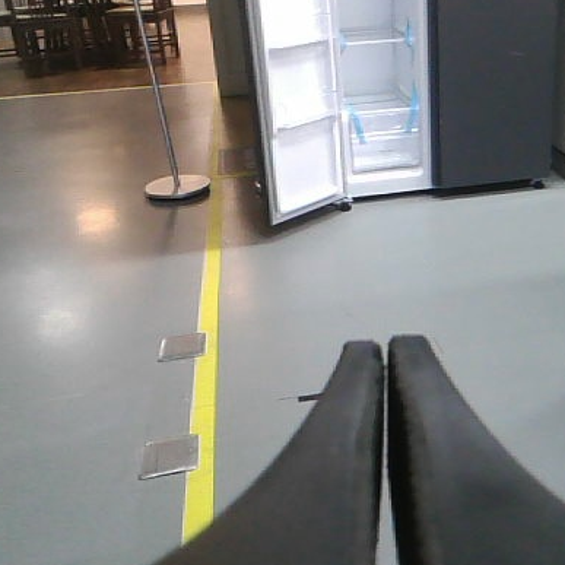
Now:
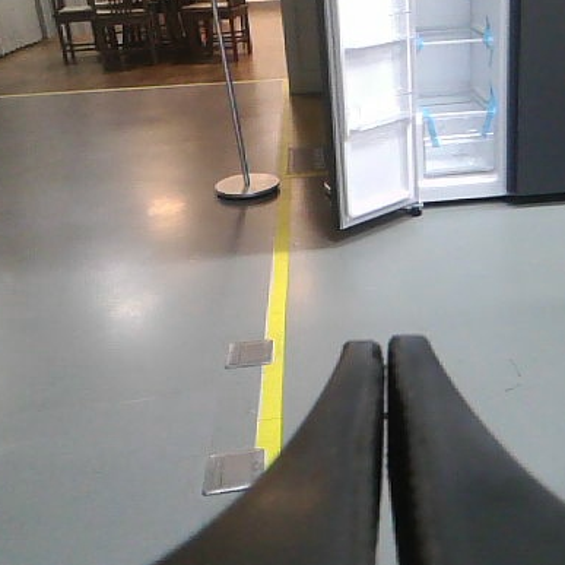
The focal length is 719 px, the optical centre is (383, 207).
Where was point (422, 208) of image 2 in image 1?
[351, 202]
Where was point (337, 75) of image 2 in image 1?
[262, 74]
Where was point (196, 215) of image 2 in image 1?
[126, 217]
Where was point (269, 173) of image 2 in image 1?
[199, 173]
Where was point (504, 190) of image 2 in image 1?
[429, 183]
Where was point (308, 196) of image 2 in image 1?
[240, 195]
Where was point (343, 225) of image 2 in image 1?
[274, 221]
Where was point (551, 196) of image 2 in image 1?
[473, 188]
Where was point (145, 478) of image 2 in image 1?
[80, 468]
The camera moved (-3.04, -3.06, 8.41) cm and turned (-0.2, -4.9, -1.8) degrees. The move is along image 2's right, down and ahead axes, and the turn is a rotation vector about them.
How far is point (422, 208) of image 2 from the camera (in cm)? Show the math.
Match in image 1: (351, 202)
Lens distortion: small
Without the rotation = (351, 202) rotated by (0.2, 4.9, 1.8) degrees = (413, 199)
Disparity in x = 413 - 422 = -9 px, too small to triangulate
Depth ≈ 268.1 cm
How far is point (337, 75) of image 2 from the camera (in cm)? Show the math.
Match in image 1: (262, 74)
Lens distortion: small
Without the rotation = (262, 74) rotated by (0.2, 4.9, 1.8) degrees = (329, 70)
Disparity in x = 329 - 337 = -8 px, too small to triangulate
Depth ≈ 223.9 cm
